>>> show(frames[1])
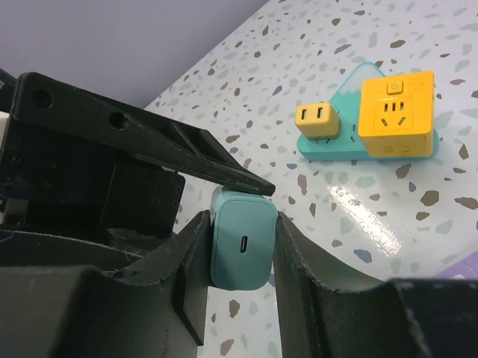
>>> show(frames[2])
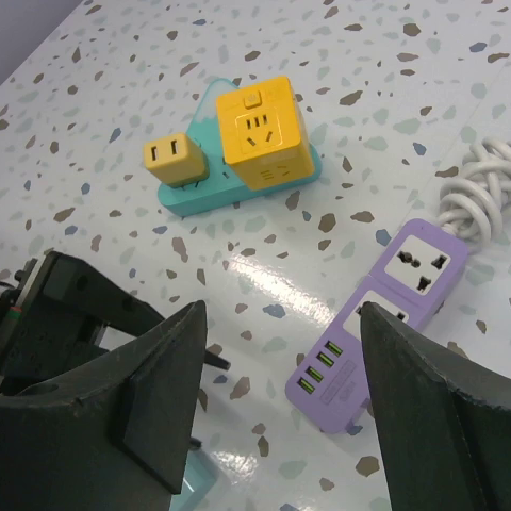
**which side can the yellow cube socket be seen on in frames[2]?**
left

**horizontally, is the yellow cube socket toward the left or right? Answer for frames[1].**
right

